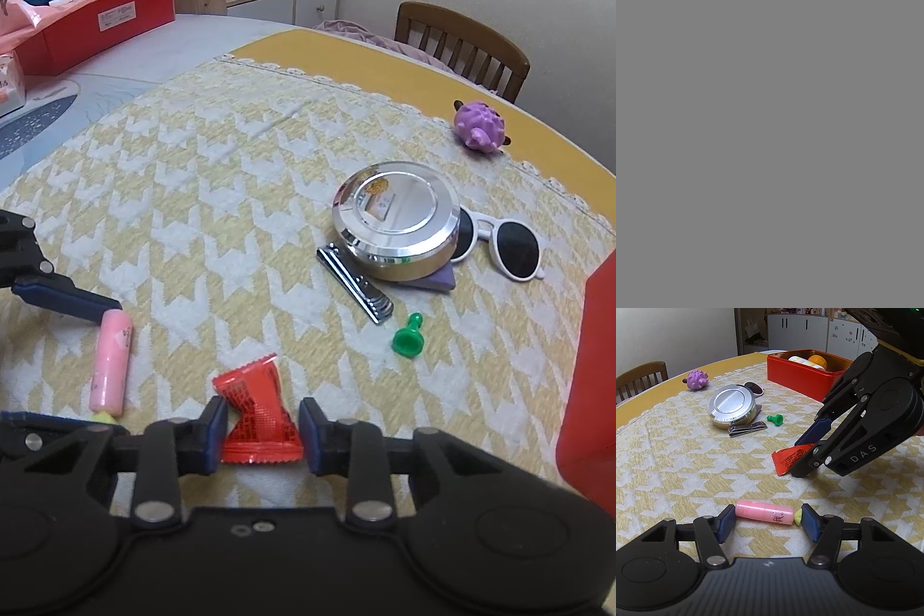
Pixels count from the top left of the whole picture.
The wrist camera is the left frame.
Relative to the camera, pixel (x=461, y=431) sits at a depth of 17.3 centimeters.
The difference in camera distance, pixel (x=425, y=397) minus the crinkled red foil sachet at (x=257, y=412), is 4.6 centimeters.
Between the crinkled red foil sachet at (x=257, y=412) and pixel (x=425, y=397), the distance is 9.3 centimeters.
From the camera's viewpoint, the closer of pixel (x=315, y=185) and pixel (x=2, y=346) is pixel (x=2, y=346).
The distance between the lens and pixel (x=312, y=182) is 25.8 centimeters.
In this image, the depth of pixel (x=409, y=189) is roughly 20.4 centimeters.
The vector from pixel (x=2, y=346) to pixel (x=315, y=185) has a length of 23.6 centimeters.
